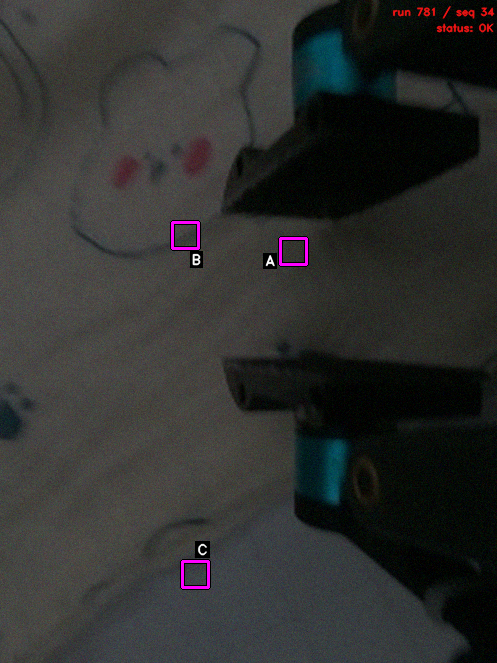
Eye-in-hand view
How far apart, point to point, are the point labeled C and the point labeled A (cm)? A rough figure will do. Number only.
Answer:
8
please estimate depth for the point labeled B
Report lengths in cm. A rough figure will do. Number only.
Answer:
12
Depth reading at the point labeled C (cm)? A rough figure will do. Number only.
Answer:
13
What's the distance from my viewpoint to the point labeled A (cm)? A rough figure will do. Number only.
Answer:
10
